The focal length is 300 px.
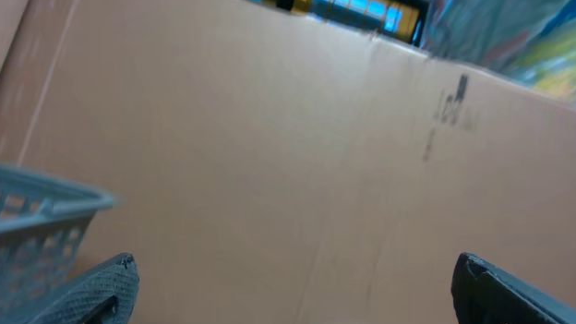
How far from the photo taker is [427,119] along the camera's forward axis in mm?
700

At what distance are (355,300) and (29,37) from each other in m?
0.886

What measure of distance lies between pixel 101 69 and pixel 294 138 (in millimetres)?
426

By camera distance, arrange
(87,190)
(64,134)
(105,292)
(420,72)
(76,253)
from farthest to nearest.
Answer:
(420,72)
(64,134)
(87,190)
(76,253)
(105,292)

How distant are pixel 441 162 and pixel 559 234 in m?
0.367

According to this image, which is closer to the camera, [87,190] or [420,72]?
[87,190]

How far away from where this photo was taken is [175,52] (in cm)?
63.8

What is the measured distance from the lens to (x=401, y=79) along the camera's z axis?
0.696 meters

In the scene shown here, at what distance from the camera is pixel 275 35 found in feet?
2.177

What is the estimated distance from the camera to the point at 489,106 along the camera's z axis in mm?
722

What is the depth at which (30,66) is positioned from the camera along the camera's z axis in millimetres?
614

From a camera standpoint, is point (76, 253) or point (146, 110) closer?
point (76, 253)

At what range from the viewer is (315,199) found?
65.8cm

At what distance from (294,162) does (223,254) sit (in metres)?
0.244

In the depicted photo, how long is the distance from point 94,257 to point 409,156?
705mm

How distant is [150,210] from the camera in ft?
2.021

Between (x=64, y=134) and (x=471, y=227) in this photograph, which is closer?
(x=64, y=134)

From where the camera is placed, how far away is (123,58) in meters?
0.624

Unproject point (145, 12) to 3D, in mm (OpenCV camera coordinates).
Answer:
(-301, -316, 633)

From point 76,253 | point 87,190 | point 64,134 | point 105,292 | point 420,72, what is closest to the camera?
point 105,292

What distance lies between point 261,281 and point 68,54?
61.5 centimetres

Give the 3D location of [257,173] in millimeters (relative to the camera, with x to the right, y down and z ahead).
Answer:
(-66, 24, 646)

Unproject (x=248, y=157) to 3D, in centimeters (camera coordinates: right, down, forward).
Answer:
(-8.4, -1.0, 64.5)
